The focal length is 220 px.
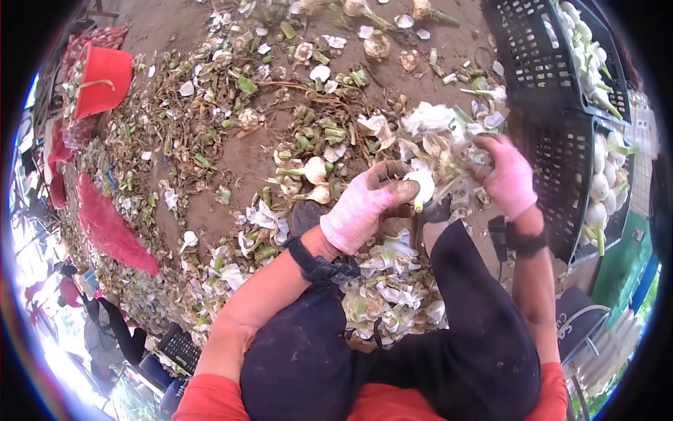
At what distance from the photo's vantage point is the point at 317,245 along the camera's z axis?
9.86 inches

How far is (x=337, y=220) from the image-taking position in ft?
0.79

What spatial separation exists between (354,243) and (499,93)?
17.10 inches

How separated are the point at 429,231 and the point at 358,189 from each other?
0.23 meters

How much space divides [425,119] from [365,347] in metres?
0.44

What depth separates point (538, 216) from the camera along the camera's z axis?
201 mm

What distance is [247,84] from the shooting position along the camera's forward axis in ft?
1.23

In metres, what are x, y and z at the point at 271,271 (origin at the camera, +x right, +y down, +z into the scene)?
(-0.082, 0.079, 0.248)

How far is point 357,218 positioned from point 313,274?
0.09 metres

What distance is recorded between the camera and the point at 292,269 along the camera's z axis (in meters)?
0.25

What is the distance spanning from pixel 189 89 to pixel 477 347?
0.70 metres

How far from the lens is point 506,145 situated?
0.22m

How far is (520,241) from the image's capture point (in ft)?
0.71

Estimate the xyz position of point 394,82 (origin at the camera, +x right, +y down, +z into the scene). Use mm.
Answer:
(111, -246, 364)

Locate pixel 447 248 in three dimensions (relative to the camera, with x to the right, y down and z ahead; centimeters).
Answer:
(17.7, 6.6, 31.3)

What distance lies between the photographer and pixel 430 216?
387mm

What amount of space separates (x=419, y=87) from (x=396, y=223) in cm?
30.2

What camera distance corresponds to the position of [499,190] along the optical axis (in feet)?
0.75
